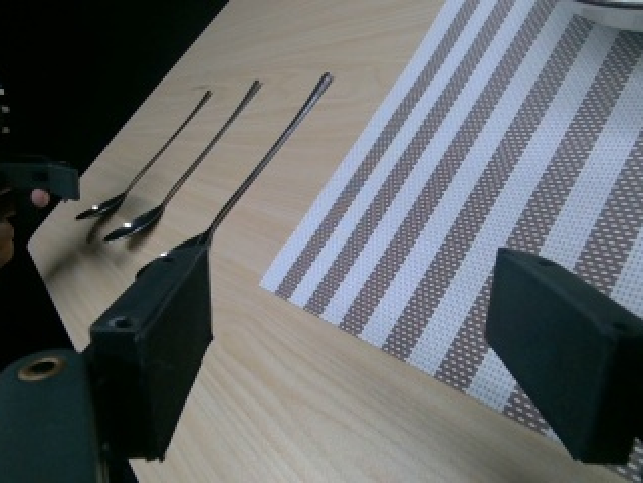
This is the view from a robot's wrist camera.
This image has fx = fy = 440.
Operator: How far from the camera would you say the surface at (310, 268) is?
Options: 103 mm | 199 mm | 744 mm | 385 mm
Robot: 199 mm
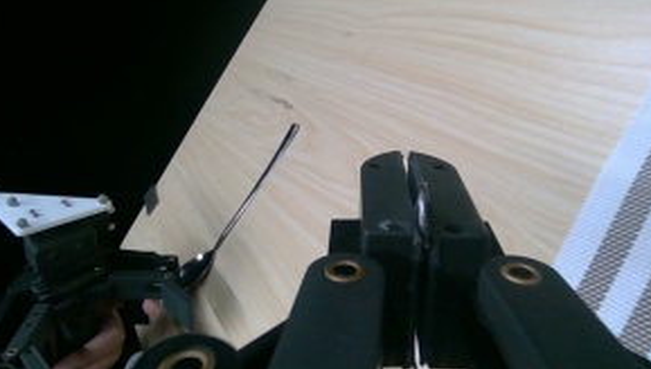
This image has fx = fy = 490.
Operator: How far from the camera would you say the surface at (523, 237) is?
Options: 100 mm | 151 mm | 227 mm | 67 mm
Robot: 227 mm
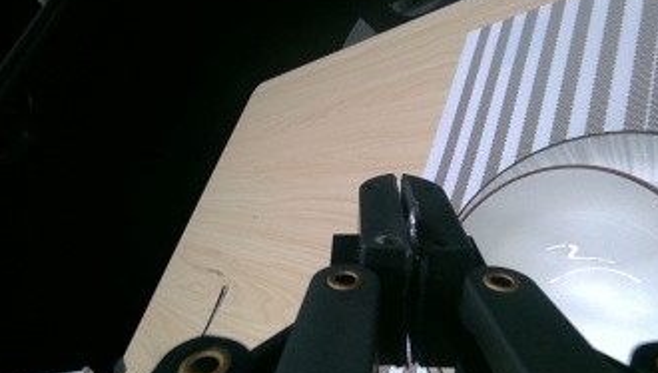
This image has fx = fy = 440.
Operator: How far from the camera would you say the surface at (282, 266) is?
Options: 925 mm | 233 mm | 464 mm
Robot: 464 mm
